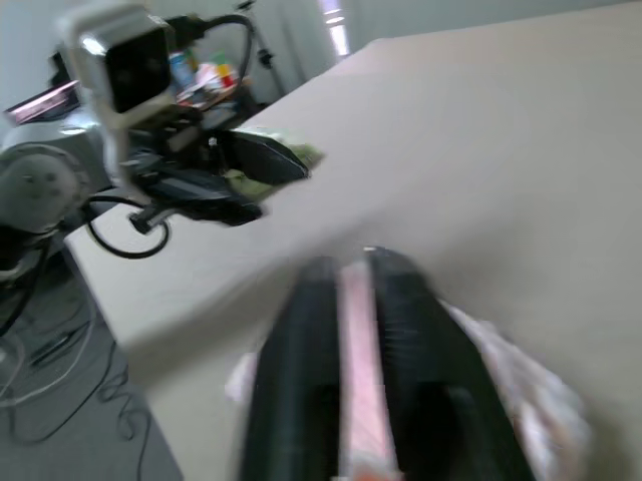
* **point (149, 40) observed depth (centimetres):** 20.3
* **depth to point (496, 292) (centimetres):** 25.4
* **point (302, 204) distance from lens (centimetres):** 44.6
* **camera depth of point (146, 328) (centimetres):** 36.8
